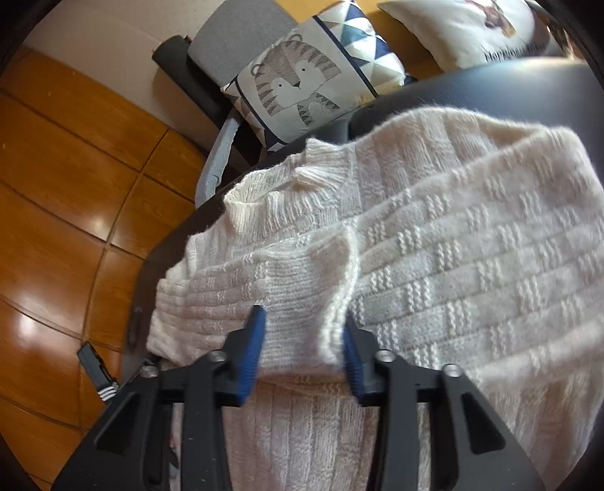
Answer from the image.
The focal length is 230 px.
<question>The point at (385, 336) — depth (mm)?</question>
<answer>100mm.</answer>
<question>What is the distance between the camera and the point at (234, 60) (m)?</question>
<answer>0.556m.</answer>
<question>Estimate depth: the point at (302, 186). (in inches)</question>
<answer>7.7in.</answer>
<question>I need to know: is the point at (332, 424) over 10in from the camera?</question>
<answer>No.</answer>
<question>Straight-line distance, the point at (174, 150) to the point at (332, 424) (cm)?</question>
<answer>132.9cm.</answer>
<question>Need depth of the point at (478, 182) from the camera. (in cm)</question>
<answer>9.0cm.</answer>
